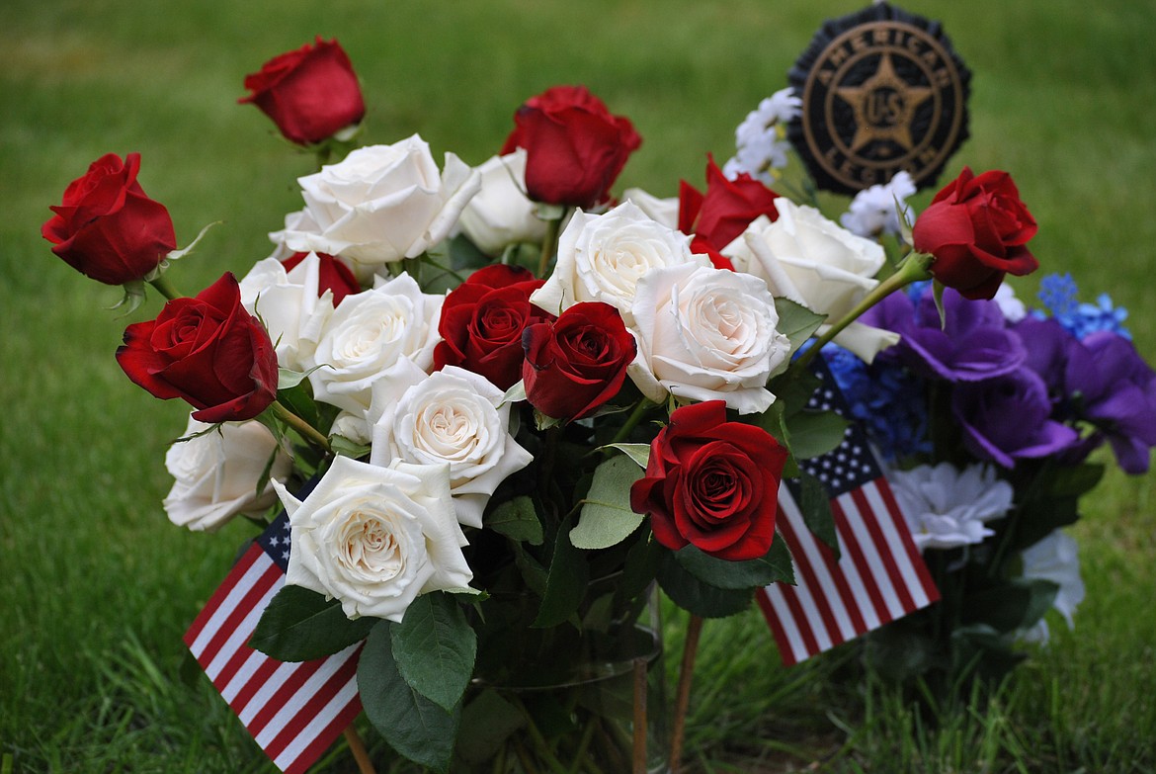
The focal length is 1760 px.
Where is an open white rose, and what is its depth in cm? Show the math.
Pixel: (375, 538)
Opposite edges: (290, 536), (463, 538)
Apparent size = sqrt((463 - 290)^2 + (538 - 536)^2) = 173 px
Physical size ≈ 7.6 cm
Depth = focal length * physical size / apparent size = 1760 * 7.6 / 173 = 77.3 cm
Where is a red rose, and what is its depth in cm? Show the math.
Pixel: (205, 355)
Opposite edges: (124, 331), (277, 376)
Apparent size = sqrt((277 - 124)^2 + (376 - 331)^2) = 159 px
Physical size ≈ 7.1 cm
Depth = focal length * physical size / apparent size = 1760 * 7.1 / 159 = 78.6 cm
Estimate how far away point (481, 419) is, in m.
0.806
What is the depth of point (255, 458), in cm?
89.4
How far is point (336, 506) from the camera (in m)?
0.768
